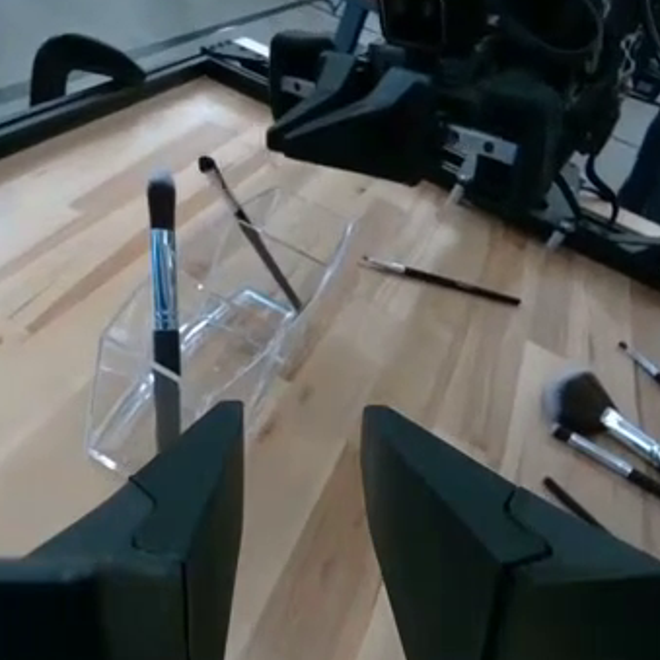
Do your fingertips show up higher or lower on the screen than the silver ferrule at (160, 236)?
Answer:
lower
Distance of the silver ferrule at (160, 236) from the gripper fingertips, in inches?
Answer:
7.5
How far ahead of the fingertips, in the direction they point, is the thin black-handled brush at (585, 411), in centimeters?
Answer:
27.8
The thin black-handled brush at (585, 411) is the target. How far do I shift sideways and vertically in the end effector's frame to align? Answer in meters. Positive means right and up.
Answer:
[0.207, -0.140]
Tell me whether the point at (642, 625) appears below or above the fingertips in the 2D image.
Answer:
below
